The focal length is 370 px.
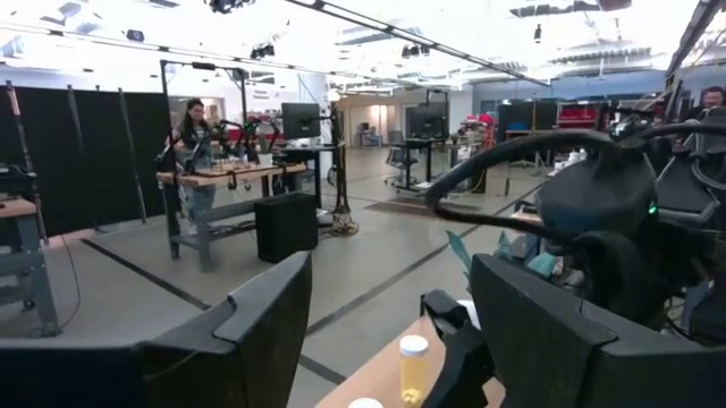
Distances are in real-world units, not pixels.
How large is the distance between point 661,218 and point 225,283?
3163 millimetres

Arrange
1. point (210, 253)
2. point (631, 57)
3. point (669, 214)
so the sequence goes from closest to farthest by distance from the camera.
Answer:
point (669, 214) < point (210, 253) < point (631, 57)

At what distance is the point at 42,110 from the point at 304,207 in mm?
2695

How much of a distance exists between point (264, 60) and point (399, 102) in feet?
6.847

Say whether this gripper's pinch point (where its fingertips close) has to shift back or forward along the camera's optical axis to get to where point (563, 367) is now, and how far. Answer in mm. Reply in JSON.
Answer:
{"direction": "back", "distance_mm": 44}

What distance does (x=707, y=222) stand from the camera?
216 millimetres

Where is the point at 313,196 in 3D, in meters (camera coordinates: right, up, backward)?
(-0.518, 0.105, -3.692)

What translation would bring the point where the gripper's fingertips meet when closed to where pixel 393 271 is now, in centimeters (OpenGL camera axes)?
(23.5, -55.0, -314.9)

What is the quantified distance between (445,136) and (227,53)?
3245 mm

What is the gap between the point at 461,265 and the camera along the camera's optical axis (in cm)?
335.8

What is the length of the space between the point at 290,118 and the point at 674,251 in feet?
14.265

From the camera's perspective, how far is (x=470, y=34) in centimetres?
500.6

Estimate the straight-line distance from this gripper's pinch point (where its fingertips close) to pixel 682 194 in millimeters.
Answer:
224

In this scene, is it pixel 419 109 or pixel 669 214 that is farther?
pixel 419 109

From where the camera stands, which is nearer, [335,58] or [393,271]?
[393,271]

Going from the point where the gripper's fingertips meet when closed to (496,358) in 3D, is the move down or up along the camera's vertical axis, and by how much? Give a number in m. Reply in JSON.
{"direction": "down", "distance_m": 0.019}

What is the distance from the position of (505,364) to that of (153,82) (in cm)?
544.6

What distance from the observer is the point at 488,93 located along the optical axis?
5.566 meters

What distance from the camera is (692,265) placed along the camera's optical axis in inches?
8.81

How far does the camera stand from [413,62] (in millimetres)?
5331

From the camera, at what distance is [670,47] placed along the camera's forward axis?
15.369 feet

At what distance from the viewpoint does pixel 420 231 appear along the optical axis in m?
4.357

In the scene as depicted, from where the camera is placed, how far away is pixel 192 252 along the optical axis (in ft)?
12.289

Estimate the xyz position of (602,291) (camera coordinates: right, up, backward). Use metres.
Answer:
(0.136, -0.049, -0.209)

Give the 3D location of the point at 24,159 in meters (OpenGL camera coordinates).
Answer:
(-3.190, 0.448, -3.401)

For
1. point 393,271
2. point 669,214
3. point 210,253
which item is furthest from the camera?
point 210,253

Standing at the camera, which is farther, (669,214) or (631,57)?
(631,57)
